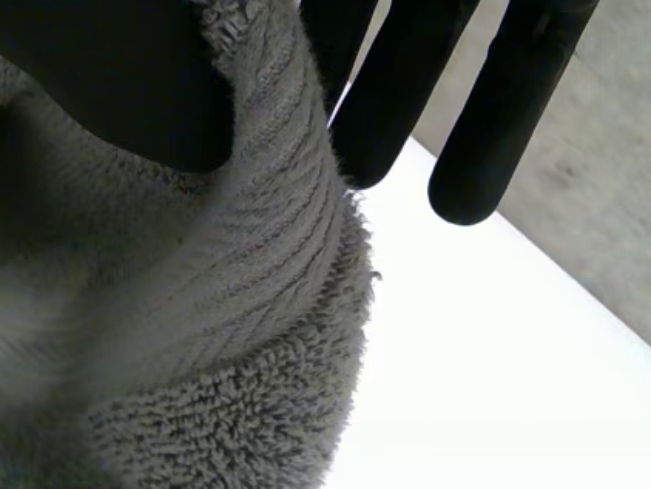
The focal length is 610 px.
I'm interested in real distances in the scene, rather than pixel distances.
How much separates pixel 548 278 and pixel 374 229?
0.783 feet

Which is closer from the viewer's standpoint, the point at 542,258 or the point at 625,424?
the point at 625,424

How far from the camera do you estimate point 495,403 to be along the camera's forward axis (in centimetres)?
35.6

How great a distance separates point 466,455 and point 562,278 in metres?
0.360

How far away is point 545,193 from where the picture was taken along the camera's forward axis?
0.637 m

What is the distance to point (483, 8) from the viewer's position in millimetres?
621

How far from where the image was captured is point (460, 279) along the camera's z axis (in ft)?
1.499

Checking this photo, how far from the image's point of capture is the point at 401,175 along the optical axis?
0.557 metres

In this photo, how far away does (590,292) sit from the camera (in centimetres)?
63.8

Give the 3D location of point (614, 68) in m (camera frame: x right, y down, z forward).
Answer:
(0.272, -0.167, 0.582)

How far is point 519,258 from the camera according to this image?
1.919 ft

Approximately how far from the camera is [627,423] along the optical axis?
0.444m

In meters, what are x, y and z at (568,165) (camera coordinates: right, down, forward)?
(0.242, -0.080, 0.621)

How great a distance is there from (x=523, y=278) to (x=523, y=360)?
139mm

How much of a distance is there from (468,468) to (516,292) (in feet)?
0.780

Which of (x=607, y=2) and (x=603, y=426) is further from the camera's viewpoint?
(x=607, y=2)

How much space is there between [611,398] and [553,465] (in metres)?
0.144

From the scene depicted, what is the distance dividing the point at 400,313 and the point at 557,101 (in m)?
0.359

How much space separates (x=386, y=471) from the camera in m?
0.263

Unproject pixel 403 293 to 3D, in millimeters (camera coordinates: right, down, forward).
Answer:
(48, 30, 385)
